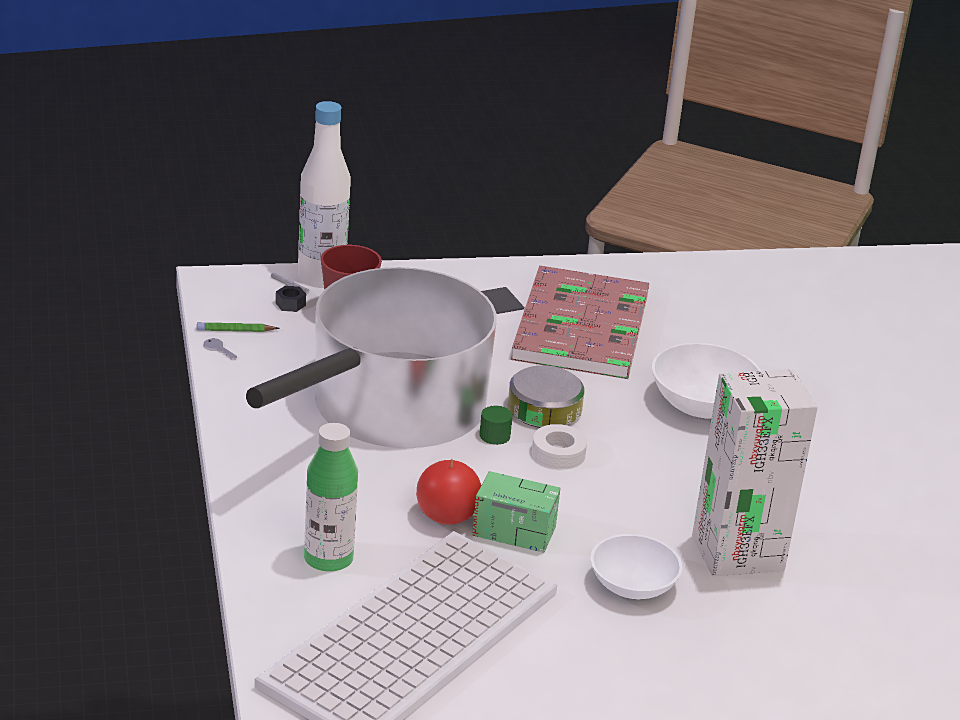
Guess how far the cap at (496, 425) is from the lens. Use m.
2.17 metres
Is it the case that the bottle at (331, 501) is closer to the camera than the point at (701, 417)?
Yes
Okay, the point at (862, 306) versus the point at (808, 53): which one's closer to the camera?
The point at (862, 306)
